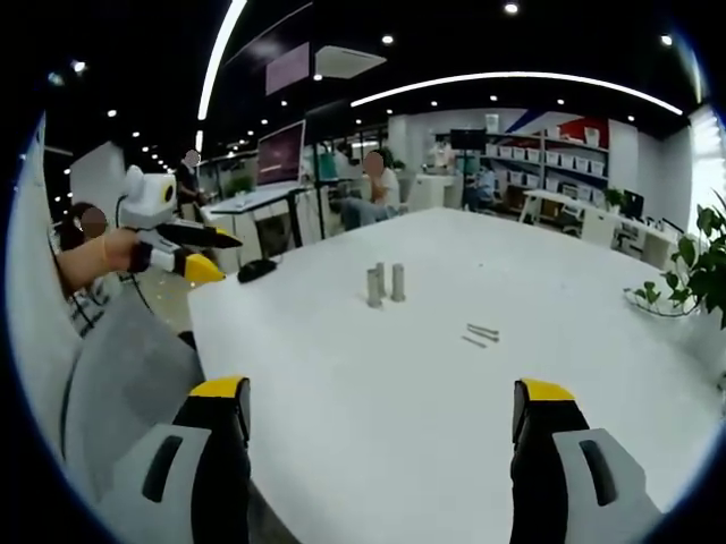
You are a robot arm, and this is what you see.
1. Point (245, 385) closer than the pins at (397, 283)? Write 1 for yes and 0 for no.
1
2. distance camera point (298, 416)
about 0.2 m
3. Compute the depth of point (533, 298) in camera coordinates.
about 0.4 m
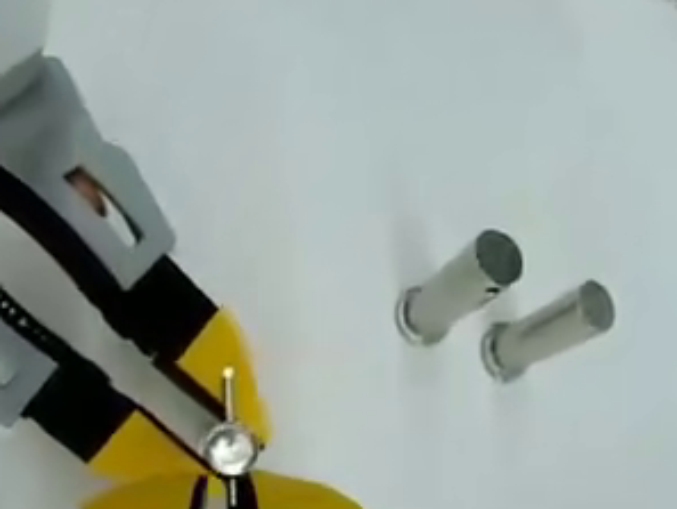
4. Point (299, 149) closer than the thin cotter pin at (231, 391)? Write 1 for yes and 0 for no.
0
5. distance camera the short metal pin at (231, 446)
about 0.1 m
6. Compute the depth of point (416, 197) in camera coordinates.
about 0.2 m
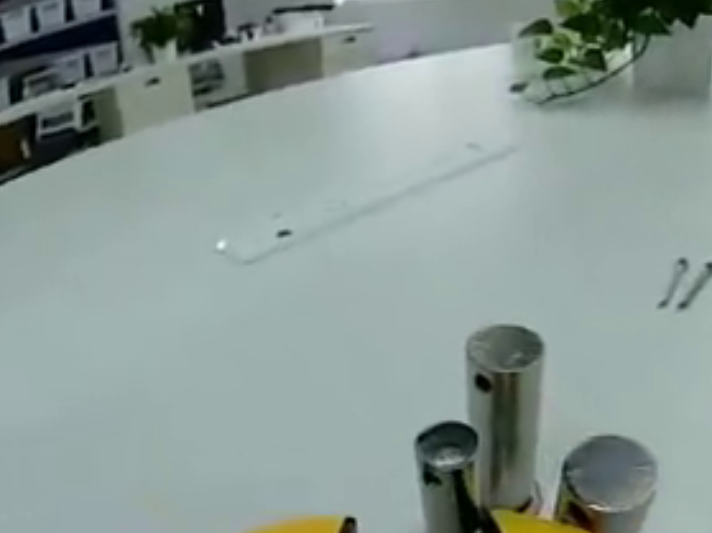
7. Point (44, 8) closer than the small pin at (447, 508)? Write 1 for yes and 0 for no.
0
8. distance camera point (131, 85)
about 2.5 m
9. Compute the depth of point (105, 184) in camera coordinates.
about 0.6 m
